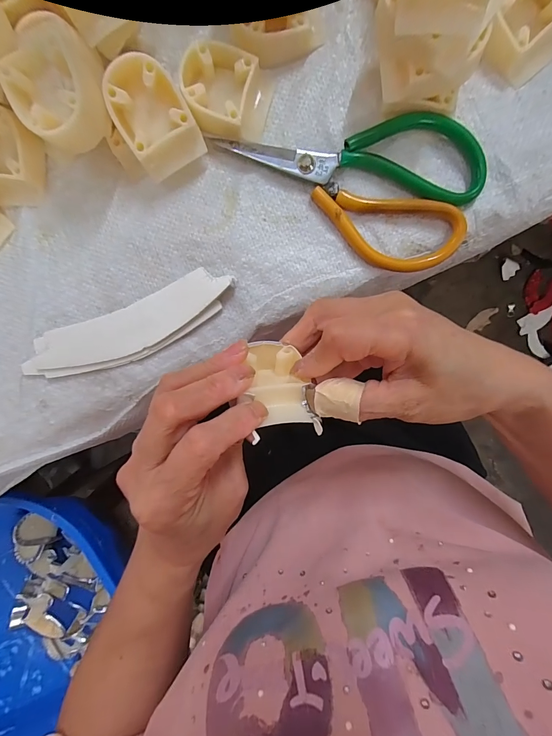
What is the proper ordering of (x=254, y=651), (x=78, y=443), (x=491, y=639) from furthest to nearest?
(x=78, y=443), (x=254, y=651), (x=491, y=639)

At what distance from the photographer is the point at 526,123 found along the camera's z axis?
23.6 centimetres

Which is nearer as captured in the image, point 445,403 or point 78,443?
point 445,403

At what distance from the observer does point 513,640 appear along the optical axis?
147 mm

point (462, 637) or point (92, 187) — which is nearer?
point (462, 637)

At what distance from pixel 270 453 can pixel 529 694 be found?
0.266 metres

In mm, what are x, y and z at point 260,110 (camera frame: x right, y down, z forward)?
(-11, -186, 243)

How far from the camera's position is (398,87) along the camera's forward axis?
21.5 cm

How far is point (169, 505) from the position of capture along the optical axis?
0.496 ft

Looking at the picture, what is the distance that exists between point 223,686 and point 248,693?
1.4 centimetres

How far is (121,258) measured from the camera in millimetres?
257

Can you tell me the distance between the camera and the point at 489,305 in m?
0.911

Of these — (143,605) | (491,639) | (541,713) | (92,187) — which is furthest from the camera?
(92,187)

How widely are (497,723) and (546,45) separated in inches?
14.89

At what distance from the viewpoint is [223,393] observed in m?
0.168

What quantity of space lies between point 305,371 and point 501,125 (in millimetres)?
231

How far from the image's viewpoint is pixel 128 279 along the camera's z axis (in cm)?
25.8

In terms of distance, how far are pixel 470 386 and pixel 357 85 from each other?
22.5 centimetres

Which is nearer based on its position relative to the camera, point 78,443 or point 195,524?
point 195,524

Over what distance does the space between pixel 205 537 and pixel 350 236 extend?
21.7cm

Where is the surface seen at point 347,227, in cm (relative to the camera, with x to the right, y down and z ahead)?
(5.2, -10.1, 24.1)

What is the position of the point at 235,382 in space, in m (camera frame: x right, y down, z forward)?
(-0.021, 0.007, 0.172)

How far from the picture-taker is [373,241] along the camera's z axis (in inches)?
9.86
